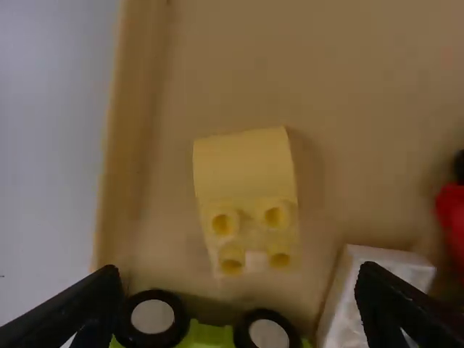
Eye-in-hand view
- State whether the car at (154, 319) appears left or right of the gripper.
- left
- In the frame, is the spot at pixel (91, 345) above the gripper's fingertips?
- no
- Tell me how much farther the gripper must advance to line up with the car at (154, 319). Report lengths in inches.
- roughly 0.3 inches
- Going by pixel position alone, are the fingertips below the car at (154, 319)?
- no
